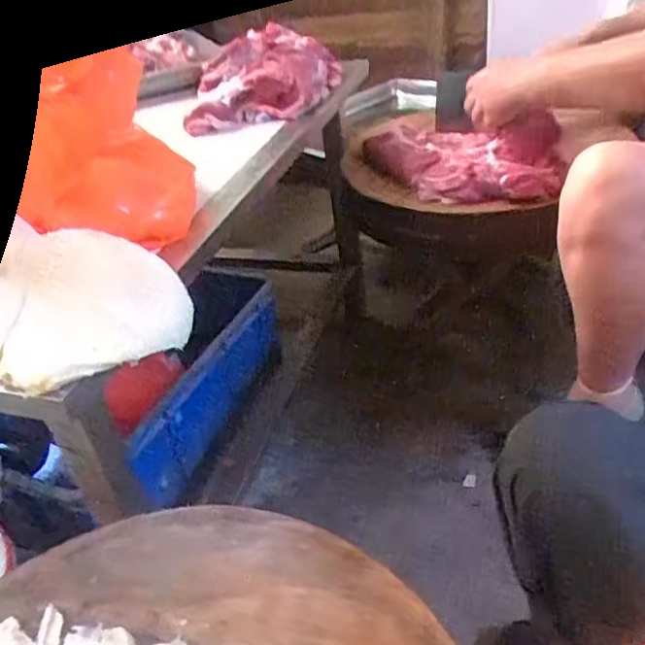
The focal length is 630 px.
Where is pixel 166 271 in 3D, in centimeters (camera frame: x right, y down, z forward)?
(-12.8, -4.2, 52.0)

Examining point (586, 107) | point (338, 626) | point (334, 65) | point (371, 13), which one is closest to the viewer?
point (338, 626)

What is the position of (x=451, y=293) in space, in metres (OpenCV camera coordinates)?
(0.221, -0.049, 1.089)

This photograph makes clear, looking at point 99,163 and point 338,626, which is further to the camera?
point 99,163

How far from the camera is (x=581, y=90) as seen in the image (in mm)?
770

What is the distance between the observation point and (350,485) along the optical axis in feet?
3.45

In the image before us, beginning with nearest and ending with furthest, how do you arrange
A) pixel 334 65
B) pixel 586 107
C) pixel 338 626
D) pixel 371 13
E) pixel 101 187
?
1. pixel 338 626
2. pixel 101 187
3. pixel 586 107
4. pixel 334 65
5. pixel 371 13

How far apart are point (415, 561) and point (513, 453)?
238mm

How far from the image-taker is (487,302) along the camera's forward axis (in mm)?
1052

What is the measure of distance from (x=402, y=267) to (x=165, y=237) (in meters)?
0.54

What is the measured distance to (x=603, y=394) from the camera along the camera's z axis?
3.051 feet

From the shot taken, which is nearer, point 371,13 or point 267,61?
point 267,61

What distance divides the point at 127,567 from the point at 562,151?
0.81 m

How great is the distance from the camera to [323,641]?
465mm

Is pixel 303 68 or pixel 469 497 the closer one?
pixel 303 68

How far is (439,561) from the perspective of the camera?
1.01 meters

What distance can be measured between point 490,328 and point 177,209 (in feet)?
2.08

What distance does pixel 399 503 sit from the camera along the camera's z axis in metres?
1.02

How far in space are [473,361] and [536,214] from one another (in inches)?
13.15

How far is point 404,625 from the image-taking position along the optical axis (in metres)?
0.47

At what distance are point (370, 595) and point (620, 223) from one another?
0.47 metres

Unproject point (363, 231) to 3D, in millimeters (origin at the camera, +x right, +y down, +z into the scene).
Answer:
(68, -149, 1042)

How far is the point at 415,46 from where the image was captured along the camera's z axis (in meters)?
1.54
